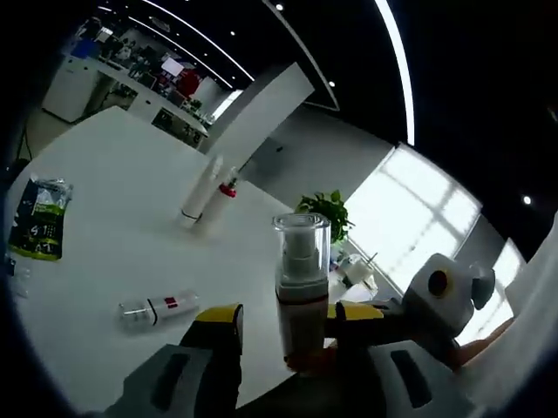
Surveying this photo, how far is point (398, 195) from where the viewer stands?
92.13 inches

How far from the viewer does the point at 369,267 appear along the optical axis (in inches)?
35.87

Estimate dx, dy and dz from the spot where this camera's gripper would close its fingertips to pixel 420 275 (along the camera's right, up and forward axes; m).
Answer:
(0.129, -0.002, 0.011)

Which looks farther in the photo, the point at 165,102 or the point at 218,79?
the point at 218,79

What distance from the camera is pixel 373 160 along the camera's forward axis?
8.541 ft

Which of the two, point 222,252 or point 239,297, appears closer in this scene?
point 239,297

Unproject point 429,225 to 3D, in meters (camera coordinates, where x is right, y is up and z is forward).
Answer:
(1.975, -0.068, 2.014)

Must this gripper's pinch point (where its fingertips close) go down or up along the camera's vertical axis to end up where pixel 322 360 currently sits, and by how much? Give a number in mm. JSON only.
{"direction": "down", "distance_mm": 36}

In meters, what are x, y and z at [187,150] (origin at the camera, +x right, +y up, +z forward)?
(-0.542, 0.377, 0.836)

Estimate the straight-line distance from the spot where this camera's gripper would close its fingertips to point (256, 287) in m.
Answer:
0.296

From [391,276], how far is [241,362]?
2503mm

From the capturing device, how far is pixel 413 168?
2.279 meters

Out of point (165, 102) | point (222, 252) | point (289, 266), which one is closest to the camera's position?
point (289, 266)

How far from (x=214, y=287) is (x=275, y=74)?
3039 mm

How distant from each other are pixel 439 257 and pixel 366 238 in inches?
100.14

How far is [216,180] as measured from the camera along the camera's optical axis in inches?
13.69

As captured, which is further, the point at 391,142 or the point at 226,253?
the point at 391,142

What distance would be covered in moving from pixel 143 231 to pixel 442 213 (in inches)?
117.18

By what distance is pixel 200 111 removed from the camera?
162.00 inches

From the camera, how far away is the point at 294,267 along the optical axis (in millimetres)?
84

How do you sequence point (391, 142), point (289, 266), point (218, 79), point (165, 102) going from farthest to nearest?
point (218, 79), point (391, 142), point (165, 102), point (289, 266)

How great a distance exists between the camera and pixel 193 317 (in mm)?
213

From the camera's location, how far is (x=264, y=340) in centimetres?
27.2

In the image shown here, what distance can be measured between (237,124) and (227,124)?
0.164 m

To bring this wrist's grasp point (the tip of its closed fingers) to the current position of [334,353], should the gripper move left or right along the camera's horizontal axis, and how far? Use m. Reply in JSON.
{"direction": "right", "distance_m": 0.032}

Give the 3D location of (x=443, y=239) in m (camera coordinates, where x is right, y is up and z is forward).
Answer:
(2.145, -0.272, 1.858)

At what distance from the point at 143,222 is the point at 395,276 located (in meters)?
2.639
